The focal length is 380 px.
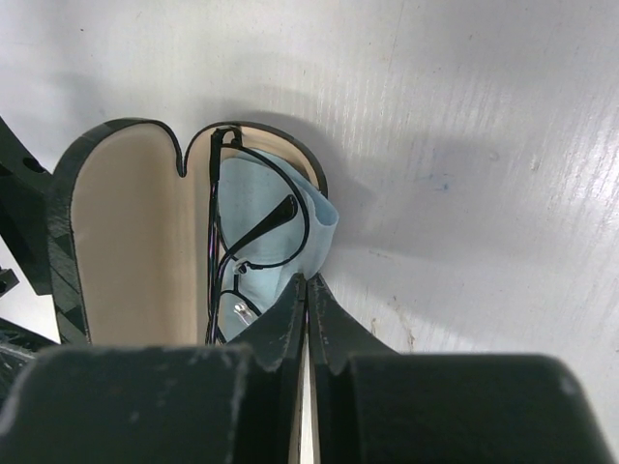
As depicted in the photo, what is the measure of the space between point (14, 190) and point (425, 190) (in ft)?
0.537

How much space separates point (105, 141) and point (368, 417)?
101 mm

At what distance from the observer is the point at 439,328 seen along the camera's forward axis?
0.147 meters

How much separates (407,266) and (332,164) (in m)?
0.050

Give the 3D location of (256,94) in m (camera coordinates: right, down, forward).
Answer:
(-0.022, -0.060, 0.157)

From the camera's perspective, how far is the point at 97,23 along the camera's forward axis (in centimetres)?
18.9

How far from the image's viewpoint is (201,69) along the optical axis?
0.167 m

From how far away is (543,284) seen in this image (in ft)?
0.410

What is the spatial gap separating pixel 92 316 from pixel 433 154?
0.121 meters

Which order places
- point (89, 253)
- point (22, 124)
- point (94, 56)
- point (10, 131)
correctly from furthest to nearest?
1. point (22, 124)
2. point (94, 56)
3. point (10, 131)
4. point (89, 253)

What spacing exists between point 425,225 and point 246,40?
0.103 metres

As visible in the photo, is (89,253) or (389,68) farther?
(389,68)

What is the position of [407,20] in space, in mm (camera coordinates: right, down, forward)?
(32, -71, 122)

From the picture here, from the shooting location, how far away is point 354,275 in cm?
15.9

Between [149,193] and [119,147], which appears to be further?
[149,193]

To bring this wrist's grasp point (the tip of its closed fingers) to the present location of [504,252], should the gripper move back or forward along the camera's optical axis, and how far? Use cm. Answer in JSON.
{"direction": "back", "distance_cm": 2.1}

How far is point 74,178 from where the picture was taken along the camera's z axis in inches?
3.71

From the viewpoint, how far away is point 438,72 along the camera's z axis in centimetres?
12.2

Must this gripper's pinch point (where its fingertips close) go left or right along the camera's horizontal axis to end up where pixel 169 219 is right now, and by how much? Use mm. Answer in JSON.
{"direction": "left", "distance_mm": 52}

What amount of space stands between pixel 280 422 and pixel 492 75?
0.115m

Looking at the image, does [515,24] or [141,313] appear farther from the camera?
[141,313]

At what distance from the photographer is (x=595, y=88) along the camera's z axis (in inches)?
4.12

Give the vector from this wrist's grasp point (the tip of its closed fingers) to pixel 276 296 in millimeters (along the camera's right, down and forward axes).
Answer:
(-14, 8, 14)

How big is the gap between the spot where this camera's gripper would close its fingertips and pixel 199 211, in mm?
51

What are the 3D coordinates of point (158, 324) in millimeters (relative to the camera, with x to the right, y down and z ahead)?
(-62, 35, 152)

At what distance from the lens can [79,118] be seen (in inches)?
8.56

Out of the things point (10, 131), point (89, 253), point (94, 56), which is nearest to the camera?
point (89, 253)
